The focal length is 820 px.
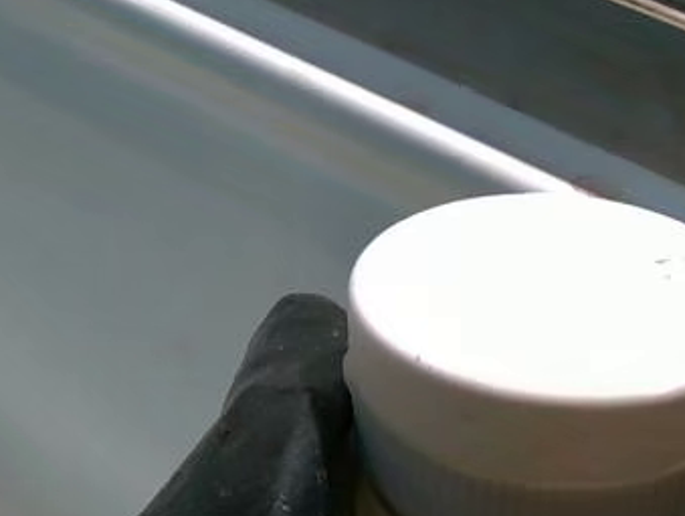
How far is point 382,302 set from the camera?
71mm

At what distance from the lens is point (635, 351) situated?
0.062 metres

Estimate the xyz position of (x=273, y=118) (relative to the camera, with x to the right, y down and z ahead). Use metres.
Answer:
(-0.012, -0.025, 0.155)

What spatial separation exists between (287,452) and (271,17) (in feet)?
0.407

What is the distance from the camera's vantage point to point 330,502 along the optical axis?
69mm

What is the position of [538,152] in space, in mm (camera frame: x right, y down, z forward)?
(35, -19, 146)

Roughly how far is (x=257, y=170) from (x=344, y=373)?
91mm

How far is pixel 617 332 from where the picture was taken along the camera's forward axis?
0.064 metres

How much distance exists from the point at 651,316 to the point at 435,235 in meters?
0.024

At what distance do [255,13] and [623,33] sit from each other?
76mm

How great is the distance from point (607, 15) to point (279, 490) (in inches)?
4.20

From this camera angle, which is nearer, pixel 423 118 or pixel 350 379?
pixel 350 379

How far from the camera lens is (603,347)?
2.47 inches

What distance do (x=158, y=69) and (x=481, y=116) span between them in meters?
0.064

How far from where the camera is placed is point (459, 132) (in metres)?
0.153

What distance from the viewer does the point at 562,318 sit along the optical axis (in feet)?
0.217

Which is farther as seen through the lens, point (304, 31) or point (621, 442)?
point (304, 31)

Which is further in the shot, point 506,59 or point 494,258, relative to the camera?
point 506,59

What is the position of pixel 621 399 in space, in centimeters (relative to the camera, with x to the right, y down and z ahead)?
(2.0, 1.0, 5.7)

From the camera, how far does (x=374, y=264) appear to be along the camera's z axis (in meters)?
0.078

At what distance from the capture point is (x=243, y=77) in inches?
6.16
